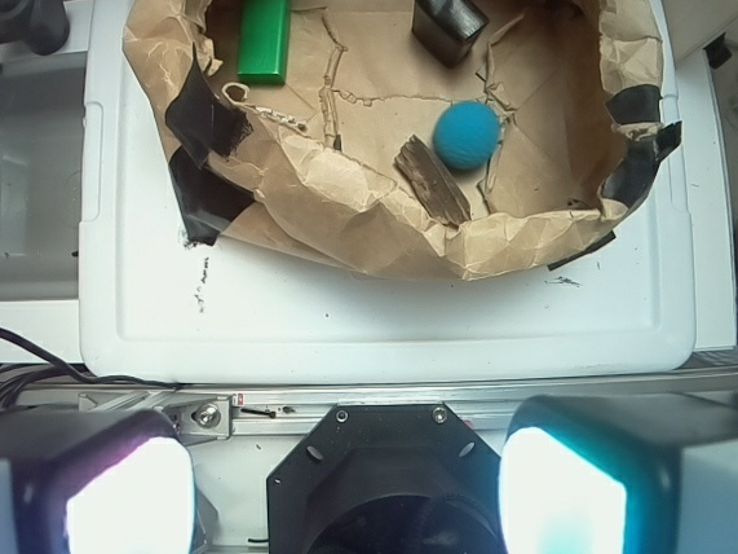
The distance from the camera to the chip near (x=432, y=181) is 27.4 cm.
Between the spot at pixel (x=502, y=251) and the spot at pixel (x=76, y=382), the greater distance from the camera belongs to the spot at pixel (x=76, y=382).
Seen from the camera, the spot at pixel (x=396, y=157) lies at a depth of 28.5 cm.
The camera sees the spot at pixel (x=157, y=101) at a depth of 18.8 cm.
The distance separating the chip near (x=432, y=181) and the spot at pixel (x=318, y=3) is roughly 14.7 cm.
